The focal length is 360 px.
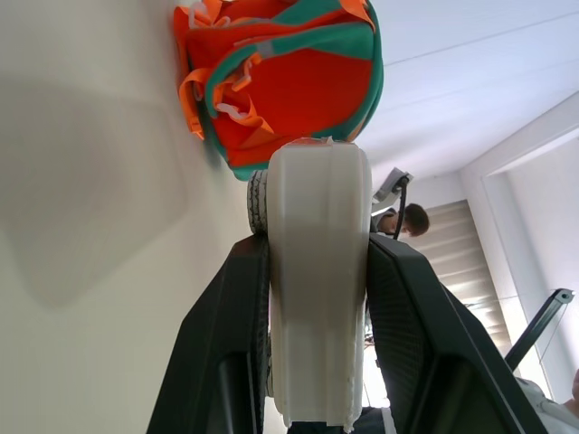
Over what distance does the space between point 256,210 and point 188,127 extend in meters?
0.20

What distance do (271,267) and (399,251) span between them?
1.26 inches

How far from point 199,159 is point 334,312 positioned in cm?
22.6

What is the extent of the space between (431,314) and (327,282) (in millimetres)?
32

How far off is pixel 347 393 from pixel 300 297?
1.32 inches

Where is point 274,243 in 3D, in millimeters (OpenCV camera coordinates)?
(-4, 6, 90)

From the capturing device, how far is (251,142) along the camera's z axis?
28.9 centimetres

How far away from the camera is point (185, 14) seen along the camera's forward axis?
0.892 ft

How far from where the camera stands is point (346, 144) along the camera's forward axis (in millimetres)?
89

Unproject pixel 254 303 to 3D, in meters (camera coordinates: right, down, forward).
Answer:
(-0.006, 0.016, 0.067)

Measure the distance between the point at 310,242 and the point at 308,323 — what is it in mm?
23

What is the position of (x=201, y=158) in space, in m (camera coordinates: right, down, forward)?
(-0.073, -0.050, 0.296)

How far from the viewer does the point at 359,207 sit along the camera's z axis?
8.6 cm

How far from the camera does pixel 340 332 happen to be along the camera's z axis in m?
0.10

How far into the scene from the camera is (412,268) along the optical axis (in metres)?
0.07

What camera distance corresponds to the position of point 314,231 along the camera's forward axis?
0.09 meters

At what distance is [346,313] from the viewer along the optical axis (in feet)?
0.30

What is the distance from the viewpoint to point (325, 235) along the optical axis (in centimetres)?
8.8
